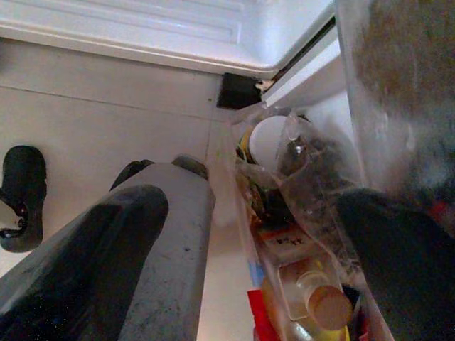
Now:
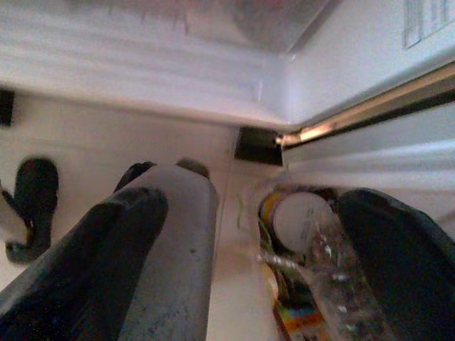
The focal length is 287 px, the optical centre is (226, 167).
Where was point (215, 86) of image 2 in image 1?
[195, 25]
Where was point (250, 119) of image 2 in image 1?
[229, 61]
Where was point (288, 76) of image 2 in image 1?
[266, 15]
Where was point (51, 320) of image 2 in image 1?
on the gripper
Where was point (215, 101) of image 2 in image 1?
[195, 41]
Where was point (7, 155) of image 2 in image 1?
out of view
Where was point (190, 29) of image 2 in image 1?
out of view
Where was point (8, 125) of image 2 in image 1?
out of view
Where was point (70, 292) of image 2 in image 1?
on the gripper
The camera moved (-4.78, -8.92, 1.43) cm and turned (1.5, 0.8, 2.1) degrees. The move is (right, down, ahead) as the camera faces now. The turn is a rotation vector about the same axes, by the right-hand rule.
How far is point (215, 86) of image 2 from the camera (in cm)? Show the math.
In image 1: (195, 25)
Lens distortion: small
With the camera's turn undone = (195, 25) rotated by (-1.5, -0.8, -2.1) degrees = (186, 35)
Disparity in y = 35 - 86 = -51 px
Pixels from centre = 35 - 167 = -132 px
Depth = (focal length * move down - pixels from centre * move ahead) / disparity = (287 * (-8.92) - (-132) * 1.43) / (-51) = (-2560.04 - (-188.76)) / (-51) = -2371.28 / (-51) = 46.5 cm
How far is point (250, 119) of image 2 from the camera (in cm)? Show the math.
In image 1: (229, 61)
Lens distortion: small
With the camera's turn undone = (229, 61) rotated by (-1.5, -0.8, -2.1) degrees = (221, 69)
Disparity in y = 69 - 119 = -50 px
Pixels from centre = 69 - 167 = -98 px
Depth = (focal length * move down - pixels from centre * move ahead) / disparity = (287 * (-8.92) - (-98) * 1.43) / (-50) = (-2560.04 - (-140.14)) / (-50) = -2419.9 / (-50) = 48.4 cm
